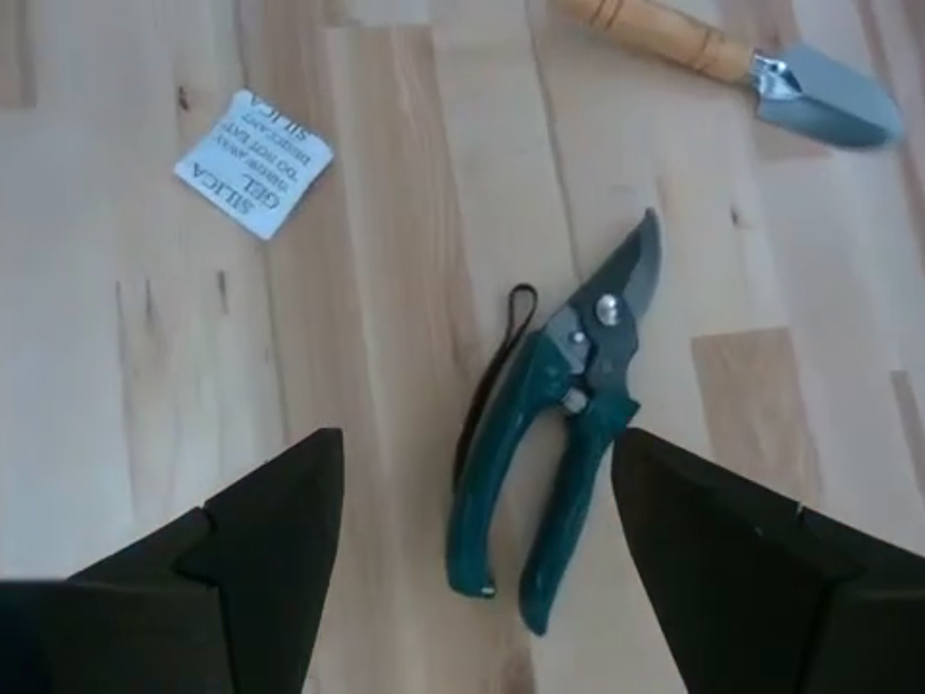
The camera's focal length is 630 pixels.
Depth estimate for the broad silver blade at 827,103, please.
293 mm
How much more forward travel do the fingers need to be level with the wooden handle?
214 mm
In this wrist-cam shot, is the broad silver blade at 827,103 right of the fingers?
Yep
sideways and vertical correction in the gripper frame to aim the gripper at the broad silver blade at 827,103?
180 mm right; 67 mm up
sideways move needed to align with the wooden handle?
113 mm right
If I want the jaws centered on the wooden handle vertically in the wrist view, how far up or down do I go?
88 mm up
